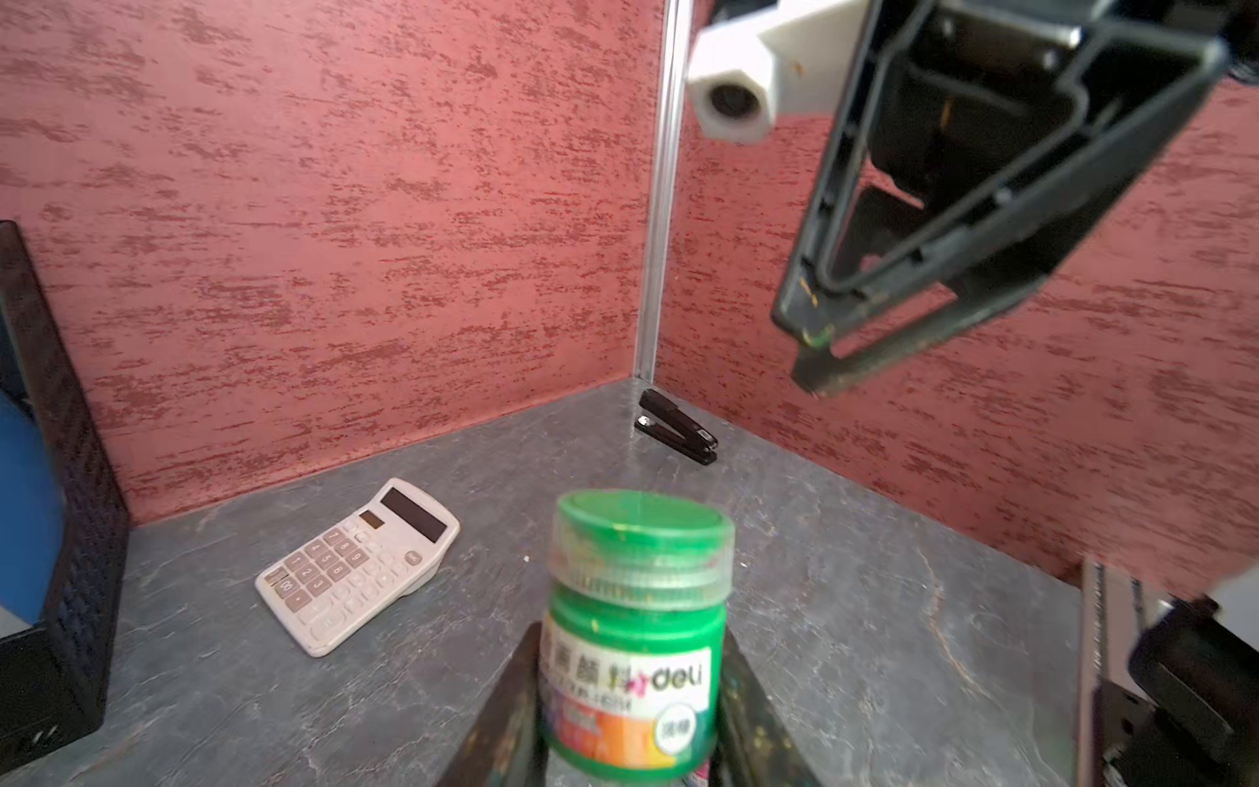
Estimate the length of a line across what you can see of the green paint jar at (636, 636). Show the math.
Real span ≈ 3.0 cm
Endpoints: (543, 628), (721, 645)
Span in the image = √((721 - 543)² + (645 - 628)²) = 179 px
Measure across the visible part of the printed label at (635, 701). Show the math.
Real span ≈ 2.8 cm
Endpoints: (540, 681), (710, 717)
Span in the image = √((710 - 540)² + (717 - 681)²) = 174 px
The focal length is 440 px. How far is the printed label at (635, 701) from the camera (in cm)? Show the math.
Distance = focal length · real span / span in the image = 440 · 2.8 / 174 = 7.1 cm
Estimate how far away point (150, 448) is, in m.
0.468
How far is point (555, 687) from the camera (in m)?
0.071
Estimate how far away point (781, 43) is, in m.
0.153
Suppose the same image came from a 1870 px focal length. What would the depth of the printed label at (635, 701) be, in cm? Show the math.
Distance = focal length · real span / span in the image = 1870 · 2.8 / 174 = 30.1 cm
